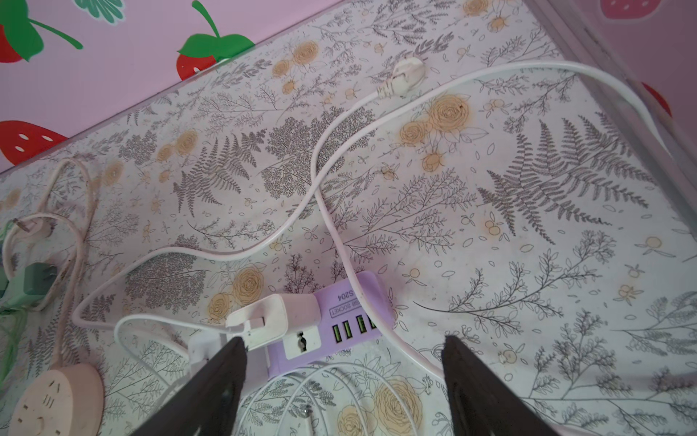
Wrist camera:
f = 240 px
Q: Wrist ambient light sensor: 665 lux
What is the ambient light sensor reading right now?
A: 665 lux
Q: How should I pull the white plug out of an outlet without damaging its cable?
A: Grip the plug, not the cable.
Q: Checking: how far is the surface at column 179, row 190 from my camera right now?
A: Estimated at 0.344 m.
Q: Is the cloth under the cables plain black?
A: No.
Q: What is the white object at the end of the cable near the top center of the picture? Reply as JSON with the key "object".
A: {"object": "plug"}
